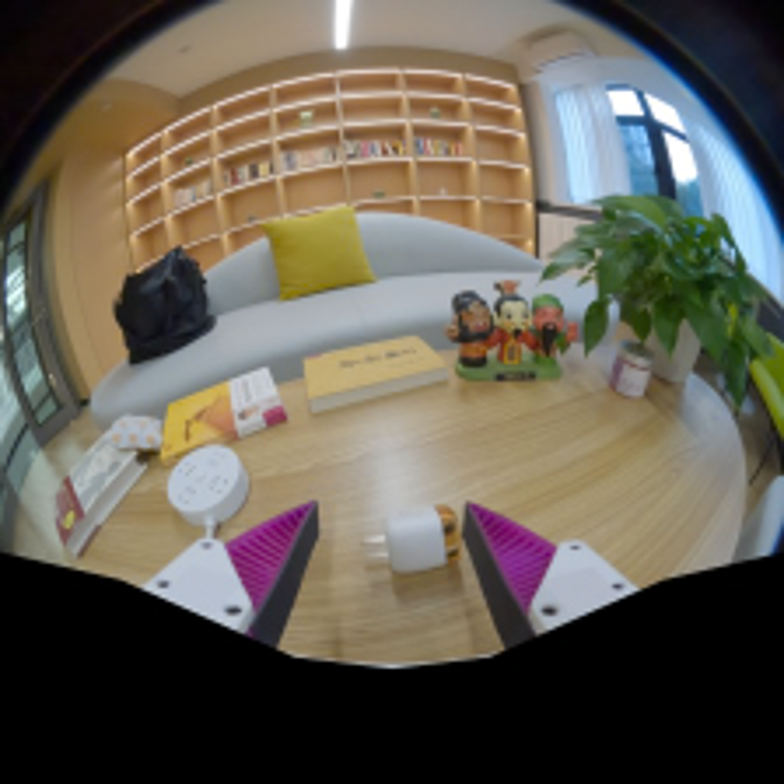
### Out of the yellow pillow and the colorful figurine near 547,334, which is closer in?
colorful figurine

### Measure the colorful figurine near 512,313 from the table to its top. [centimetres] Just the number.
12.7

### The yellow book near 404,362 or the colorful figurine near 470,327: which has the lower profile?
yellow book

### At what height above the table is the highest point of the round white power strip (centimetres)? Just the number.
3.1

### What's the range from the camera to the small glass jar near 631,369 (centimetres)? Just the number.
34.1

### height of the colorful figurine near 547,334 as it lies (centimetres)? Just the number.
10.6

